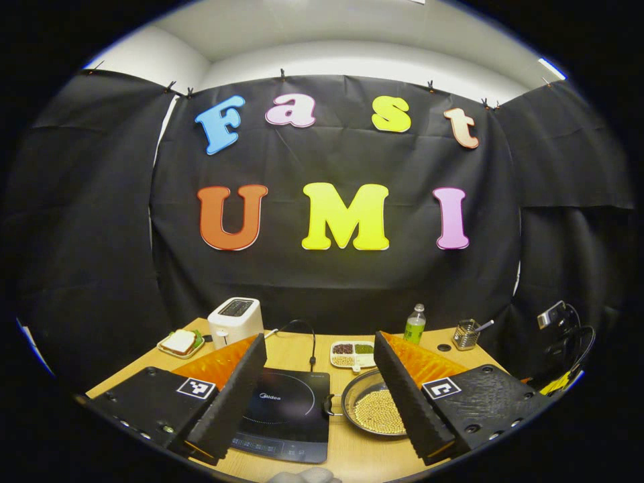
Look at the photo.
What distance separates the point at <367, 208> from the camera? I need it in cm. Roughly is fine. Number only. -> 80
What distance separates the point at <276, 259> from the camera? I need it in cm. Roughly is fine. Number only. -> 81
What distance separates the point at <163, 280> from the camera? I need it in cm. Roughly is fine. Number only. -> 79
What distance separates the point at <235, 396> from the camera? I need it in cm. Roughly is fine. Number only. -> 7
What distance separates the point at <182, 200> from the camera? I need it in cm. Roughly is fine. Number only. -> 78
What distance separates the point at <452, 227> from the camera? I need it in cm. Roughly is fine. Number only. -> 77
